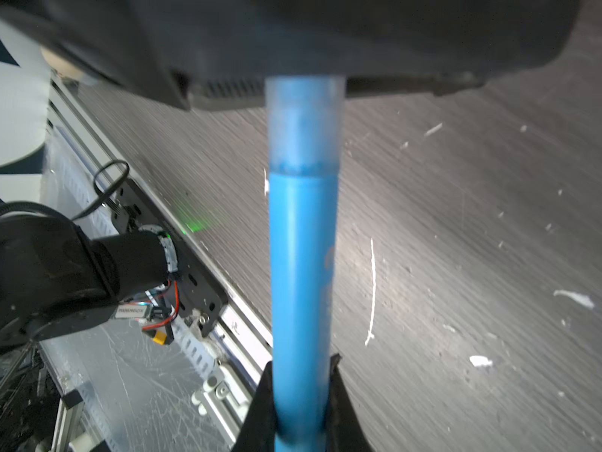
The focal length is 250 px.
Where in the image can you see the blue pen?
(303,255)

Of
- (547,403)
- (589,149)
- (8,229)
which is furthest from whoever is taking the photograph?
(8,229)

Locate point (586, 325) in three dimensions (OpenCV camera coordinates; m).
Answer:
(0.151, 0.049, 0.134)

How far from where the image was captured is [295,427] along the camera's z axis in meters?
0.069

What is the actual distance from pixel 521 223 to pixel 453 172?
0.043 m

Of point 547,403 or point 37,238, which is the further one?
point 37,238

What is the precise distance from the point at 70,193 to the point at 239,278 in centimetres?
34.3

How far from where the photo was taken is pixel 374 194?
0.177 meters

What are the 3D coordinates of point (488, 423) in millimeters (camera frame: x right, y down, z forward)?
(122, 120, 163)

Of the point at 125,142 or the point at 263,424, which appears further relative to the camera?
the point at 125,142

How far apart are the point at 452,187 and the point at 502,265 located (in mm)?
51

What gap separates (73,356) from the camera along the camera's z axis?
49.4cm

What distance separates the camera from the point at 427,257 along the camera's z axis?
0.545ft

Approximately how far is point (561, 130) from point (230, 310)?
0.906 feet

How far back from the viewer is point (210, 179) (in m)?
0.251

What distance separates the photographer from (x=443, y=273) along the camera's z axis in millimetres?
163

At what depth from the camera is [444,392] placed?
174 mm

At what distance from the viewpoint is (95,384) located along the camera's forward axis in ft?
1.520
